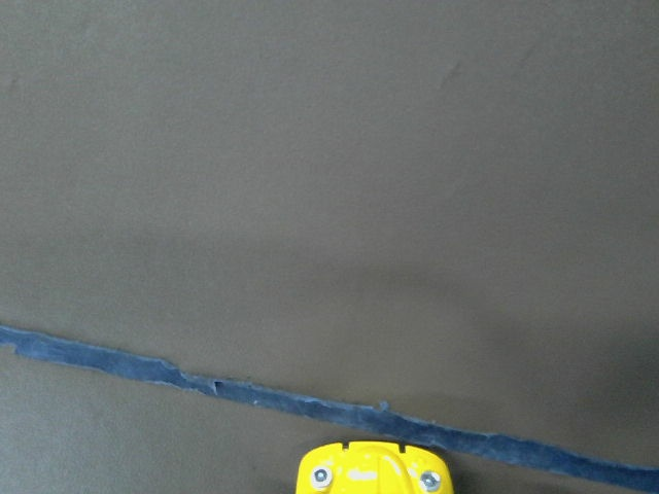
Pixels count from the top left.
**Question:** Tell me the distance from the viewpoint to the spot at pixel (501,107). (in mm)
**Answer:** Approx. 133 mm.

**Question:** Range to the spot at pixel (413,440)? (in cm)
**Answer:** Approx. 15.5 cm.

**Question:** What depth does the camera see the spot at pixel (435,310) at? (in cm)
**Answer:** Approx. 14.6 cm.

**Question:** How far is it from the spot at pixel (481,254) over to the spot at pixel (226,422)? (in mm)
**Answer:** Approx. 98 mm.

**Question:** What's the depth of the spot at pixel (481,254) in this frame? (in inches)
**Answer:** Approx. 5.6 in.

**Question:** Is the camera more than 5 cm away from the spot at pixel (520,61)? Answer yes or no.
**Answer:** Yes.

